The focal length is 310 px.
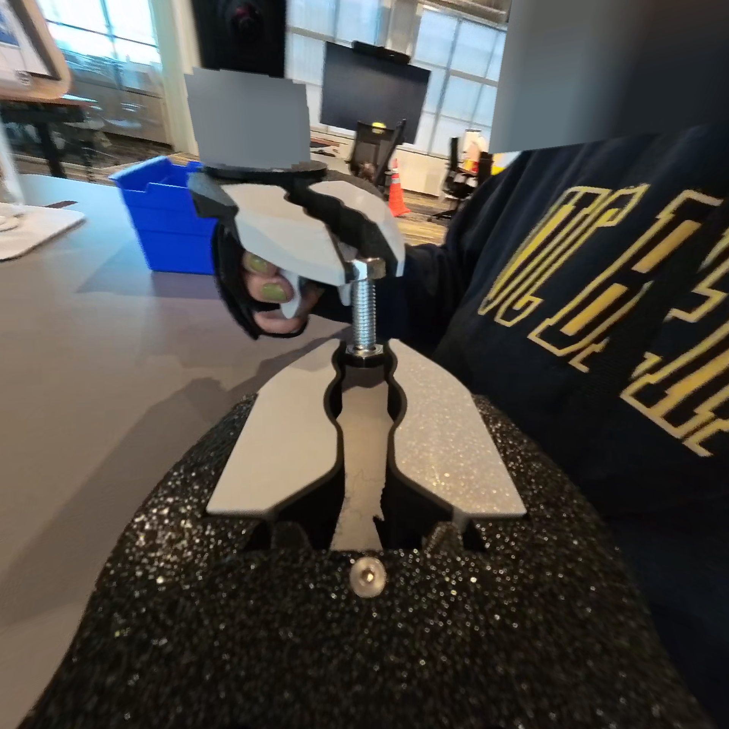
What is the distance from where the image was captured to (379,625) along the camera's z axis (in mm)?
45

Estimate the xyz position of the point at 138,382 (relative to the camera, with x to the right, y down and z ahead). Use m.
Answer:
(-0.175, 0.014, 0.237)

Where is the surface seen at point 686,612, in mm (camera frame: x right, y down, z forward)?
(103, 79, 98)

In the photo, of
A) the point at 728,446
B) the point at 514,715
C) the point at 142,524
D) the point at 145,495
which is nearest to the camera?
the point at 514,715

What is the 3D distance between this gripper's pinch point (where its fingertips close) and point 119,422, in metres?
0.18

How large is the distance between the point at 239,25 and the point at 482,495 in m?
0.22

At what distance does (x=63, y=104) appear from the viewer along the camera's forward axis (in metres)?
2.02

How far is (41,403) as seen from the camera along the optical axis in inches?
8.19

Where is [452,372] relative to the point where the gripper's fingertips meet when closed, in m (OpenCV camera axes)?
(0.065, 0.015, 0.085)

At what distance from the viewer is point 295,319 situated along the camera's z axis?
21.6cm

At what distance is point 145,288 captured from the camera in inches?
13.85

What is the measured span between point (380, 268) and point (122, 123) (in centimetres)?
651.2

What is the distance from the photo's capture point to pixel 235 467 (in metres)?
0.07

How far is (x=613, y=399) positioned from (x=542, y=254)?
9.6 cm

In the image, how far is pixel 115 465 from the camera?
0.18 meters

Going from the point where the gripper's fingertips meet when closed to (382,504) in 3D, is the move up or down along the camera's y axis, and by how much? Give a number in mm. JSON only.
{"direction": "down", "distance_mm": 97}

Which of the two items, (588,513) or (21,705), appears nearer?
(588,513)

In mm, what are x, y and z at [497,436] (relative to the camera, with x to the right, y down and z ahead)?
(35, 19, 81)

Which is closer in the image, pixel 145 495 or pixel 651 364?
pixel 651 364

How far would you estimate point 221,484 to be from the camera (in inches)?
2.67

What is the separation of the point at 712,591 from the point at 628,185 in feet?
0.56

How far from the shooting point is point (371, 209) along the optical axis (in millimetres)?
139

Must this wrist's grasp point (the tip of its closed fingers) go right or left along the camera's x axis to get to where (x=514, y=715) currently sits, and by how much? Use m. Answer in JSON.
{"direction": "right", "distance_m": 0.018}

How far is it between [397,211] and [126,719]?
483.8cm

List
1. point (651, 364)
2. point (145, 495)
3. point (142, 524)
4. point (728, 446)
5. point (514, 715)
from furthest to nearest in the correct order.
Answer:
point (145, 495) → point (651, 364) → point (728, 446) → point (142, 524) → point (514, 715)

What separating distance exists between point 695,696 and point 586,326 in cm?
13.3
